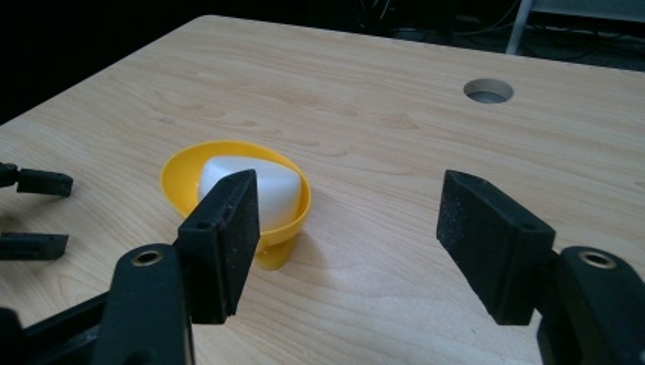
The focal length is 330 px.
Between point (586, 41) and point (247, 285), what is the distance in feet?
6.84

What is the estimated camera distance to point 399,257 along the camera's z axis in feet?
0.77

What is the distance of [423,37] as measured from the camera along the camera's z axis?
167.8cm

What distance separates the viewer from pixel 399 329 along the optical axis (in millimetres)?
203

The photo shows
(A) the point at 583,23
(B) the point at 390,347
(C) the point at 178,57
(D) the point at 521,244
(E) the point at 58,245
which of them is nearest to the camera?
(D) the point at 521,244

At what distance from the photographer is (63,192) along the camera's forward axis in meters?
0.32

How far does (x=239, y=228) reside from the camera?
8.3cm

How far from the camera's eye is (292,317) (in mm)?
217

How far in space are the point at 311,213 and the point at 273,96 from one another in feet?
0.63

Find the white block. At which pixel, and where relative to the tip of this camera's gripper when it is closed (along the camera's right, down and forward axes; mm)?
(270, 186), offset (-40, -4, 86)

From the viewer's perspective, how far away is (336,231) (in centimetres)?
25.8

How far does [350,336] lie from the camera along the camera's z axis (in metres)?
0.20

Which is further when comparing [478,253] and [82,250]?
[82,250]

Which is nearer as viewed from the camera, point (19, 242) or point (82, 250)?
point (19, 242)

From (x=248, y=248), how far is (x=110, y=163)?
0.34 m

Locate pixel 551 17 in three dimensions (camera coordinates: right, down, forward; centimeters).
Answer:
(115.9, -83.3, 165.7)

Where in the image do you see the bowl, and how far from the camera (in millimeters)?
(183, 174), 260 millimeters

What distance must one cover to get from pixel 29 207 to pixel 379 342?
357 millimetres

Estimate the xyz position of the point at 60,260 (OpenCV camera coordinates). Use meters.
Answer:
(-0.220, 0.066, 0.276)
